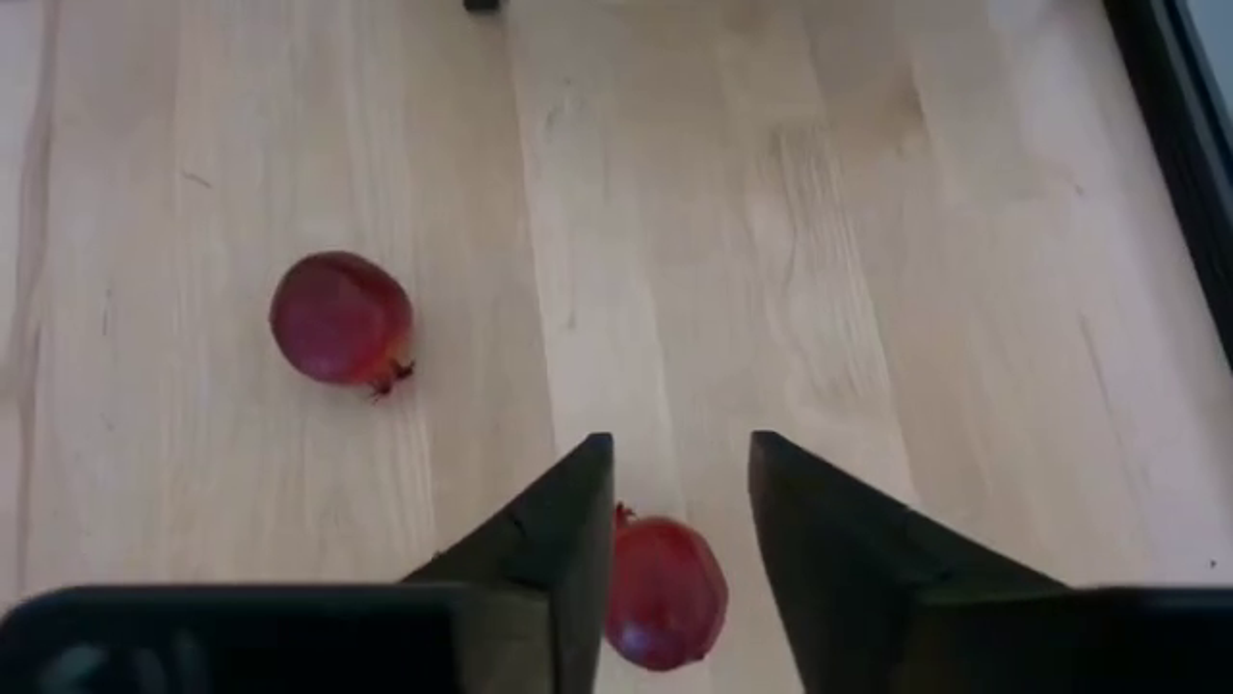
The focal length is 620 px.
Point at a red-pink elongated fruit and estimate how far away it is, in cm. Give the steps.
Pixel: (340, 307)
Edge pixels: (272, 300), (409, 337)
Span in pixels = √((409 − 272)² + (337 − 300)²) = 142 px
Real span ≈ 4.6 cm
Distance from the camera = focal length × real span / span in pixels = 620 × 4.6 / 142 = 20.1 cm
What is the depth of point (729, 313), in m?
0.259
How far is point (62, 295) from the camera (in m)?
0.235
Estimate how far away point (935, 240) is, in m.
0.276
